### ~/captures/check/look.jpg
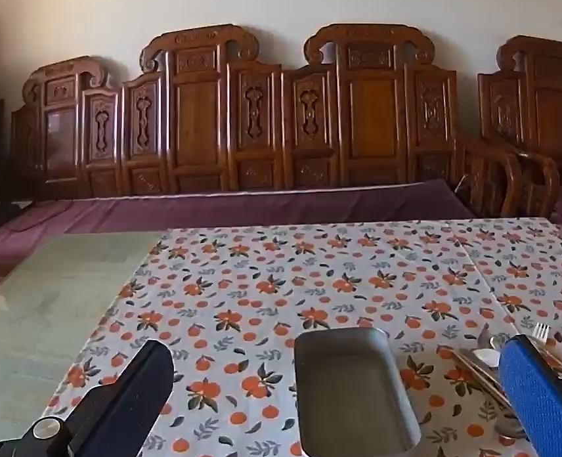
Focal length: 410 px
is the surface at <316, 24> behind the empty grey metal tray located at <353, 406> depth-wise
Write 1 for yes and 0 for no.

1

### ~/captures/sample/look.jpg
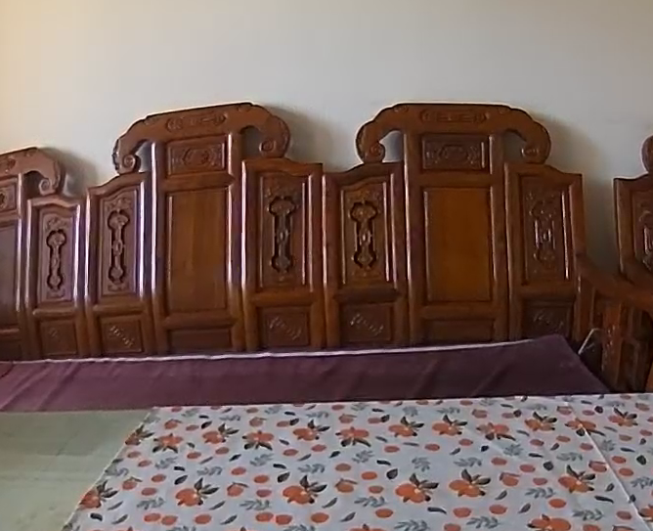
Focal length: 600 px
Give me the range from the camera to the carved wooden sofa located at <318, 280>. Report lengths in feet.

5.3 feet

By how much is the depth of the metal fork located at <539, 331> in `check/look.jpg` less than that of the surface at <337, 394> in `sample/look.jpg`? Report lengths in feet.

2.4 feet

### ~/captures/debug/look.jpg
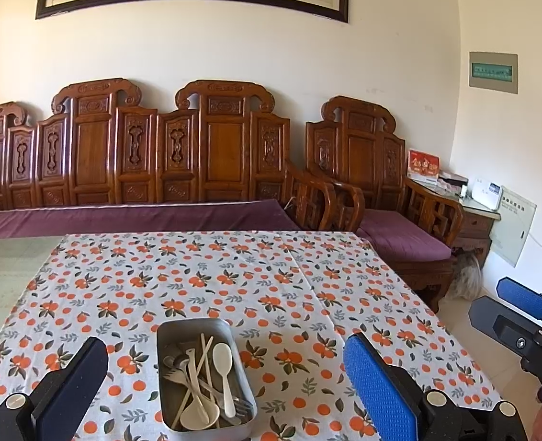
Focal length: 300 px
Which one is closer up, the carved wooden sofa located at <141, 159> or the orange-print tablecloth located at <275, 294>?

The orange-print tablecloth

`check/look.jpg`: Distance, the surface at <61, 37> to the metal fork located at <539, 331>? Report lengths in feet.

6.9 feet

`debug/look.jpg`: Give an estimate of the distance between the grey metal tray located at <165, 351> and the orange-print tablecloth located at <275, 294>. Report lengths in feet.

0.9 feet

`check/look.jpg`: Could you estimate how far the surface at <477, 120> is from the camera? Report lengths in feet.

5.0 feet

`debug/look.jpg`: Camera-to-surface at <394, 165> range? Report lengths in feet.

5.8 feet

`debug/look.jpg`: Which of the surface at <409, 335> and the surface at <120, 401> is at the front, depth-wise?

The surface at <120, 401>

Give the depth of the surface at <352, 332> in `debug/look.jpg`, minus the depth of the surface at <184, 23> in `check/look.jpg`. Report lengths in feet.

-3.2 feet

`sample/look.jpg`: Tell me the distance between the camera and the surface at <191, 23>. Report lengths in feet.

5.4 feet

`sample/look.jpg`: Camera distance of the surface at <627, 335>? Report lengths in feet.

3.8 feet

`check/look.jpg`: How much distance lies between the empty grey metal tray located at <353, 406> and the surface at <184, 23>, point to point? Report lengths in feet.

5.3 feet

